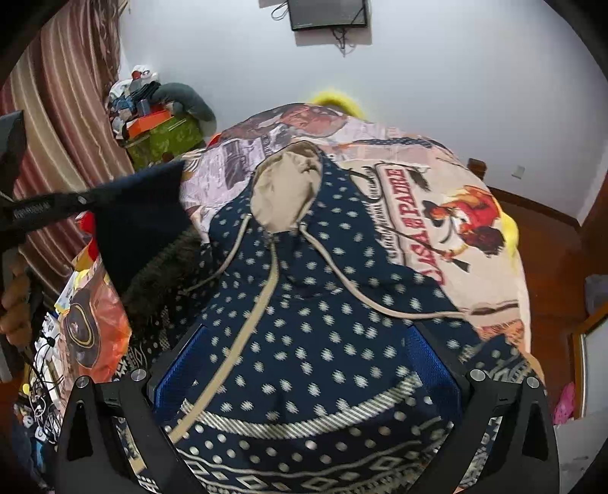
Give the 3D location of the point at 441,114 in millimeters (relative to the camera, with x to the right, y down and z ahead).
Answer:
(766, -802, 977)

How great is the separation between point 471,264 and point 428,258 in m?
0.07

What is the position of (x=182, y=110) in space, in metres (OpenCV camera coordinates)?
(-0.849, -0.999, 1.203)

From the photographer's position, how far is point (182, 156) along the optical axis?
3.075ft

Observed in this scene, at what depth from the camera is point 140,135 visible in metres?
1.07

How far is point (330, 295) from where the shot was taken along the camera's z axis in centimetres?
26.7

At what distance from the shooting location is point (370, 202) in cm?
34.7

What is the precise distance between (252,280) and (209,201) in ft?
0.98

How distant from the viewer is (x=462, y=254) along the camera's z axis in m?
0.28

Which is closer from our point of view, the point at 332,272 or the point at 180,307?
the point at 332,272

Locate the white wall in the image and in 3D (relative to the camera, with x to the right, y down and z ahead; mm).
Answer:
(328, 68), at (122, -1041, 980)

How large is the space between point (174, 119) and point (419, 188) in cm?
159.7

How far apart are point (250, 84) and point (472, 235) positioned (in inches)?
58.44

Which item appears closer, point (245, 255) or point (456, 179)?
point (245, 255)

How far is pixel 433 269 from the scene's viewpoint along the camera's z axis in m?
0.27

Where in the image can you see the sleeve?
[140, 224]

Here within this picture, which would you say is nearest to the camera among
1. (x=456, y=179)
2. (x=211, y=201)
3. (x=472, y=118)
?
(x=456, y=179)

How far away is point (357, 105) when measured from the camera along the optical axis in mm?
1119

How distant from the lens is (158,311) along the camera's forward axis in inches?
12.46
